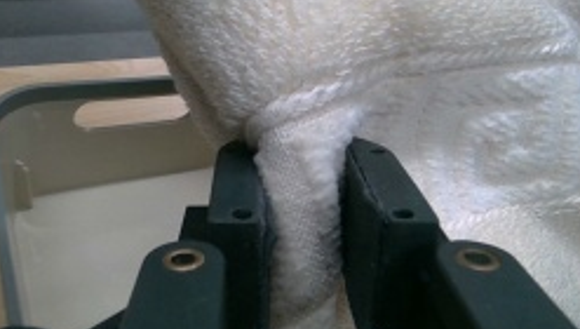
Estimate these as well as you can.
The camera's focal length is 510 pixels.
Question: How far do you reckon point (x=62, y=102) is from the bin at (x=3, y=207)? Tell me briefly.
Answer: Somewhere around 101 mm.

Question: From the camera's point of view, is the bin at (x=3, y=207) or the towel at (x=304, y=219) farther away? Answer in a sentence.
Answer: The bin, it's more distant.

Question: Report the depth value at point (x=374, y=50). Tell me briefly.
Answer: About 108 mm.

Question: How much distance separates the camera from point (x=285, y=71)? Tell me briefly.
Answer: 95 mm or so.

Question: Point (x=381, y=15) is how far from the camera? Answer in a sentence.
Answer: That's 107 mm.

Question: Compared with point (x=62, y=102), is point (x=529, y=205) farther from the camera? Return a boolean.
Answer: False

